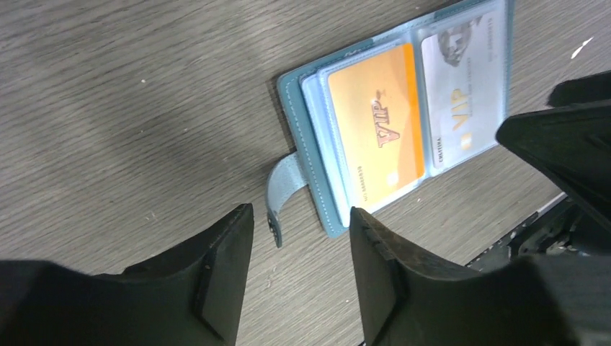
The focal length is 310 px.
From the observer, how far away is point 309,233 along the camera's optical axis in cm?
19.6

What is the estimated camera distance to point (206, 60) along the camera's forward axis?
0.444ft

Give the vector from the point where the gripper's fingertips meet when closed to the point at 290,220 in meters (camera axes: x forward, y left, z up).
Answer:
(0.037, 0.006, -0.010)

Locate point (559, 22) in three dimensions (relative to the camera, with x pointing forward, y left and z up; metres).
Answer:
(0.229, -0.188, 0.112)

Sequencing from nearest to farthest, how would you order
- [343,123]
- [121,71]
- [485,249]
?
[121,71], [343,123], [485,249]

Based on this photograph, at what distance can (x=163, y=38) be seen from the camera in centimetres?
12.6

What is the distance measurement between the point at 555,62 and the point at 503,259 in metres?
0.195

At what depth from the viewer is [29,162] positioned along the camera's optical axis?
12.1cm

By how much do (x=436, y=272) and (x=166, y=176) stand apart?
0.123m

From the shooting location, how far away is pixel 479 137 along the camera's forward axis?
0.697 feet

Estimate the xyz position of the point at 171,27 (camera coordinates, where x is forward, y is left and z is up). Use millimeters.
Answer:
(125, 55, 59)

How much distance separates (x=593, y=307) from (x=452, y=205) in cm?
23.9

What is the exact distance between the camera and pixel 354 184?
0.597 feet

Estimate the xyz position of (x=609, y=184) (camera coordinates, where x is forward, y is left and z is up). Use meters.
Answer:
(0.127, -0.125, -0.004)

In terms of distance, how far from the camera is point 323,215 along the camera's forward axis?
0.610ft

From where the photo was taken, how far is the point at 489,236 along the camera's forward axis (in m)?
0.295

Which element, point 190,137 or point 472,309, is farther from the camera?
point 190,137

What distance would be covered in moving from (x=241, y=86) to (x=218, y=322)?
0.101 meters

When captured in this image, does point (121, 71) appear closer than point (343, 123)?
Yes

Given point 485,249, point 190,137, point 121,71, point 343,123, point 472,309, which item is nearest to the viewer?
point 472,309

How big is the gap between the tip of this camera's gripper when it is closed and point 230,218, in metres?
0.038

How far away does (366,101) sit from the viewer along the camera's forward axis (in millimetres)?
166

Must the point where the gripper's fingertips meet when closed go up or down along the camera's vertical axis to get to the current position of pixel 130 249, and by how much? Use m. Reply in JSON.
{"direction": "down", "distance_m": 0.019}

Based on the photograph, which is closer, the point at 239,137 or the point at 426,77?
the point at 239,137

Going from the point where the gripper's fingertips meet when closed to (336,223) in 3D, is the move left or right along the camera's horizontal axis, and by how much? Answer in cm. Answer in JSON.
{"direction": "right", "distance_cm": 2.2}
